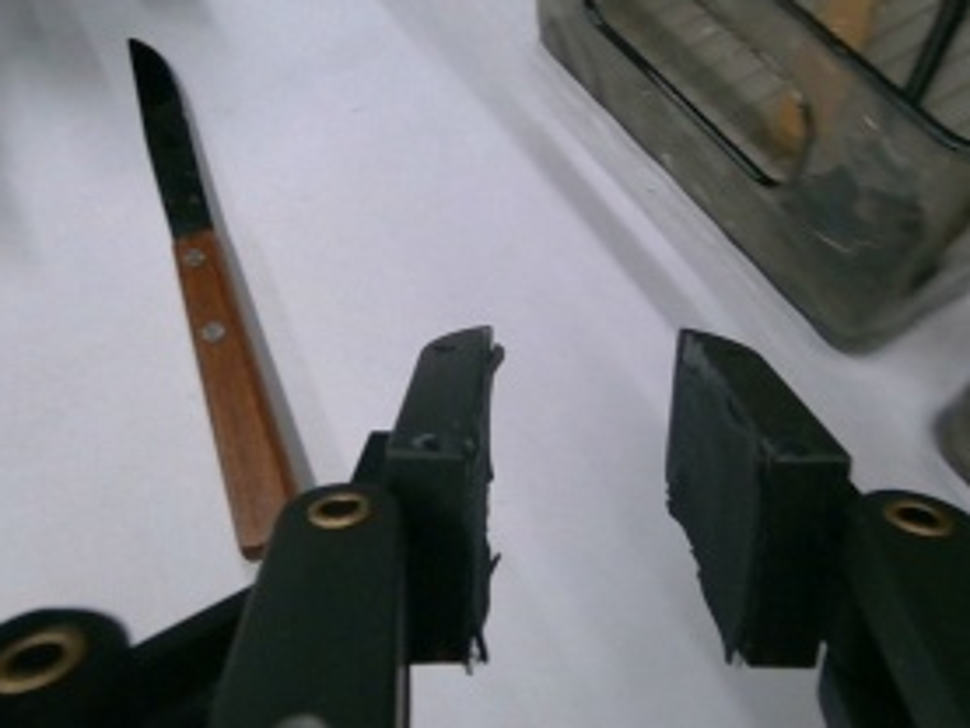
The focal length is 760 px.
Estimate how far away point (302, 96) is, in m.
0.256
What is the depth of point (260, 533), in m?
0.174
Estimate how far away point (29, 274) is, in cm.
23.1
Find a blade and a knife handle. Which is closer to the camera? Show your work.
Blade: at (166, 117), depth ≈ 25.2 cm
Knife handle: at (243, 414), depth ≈ 19.0 cm
Depths: 19.0 < 25.2
Closer to the camera: knife handle
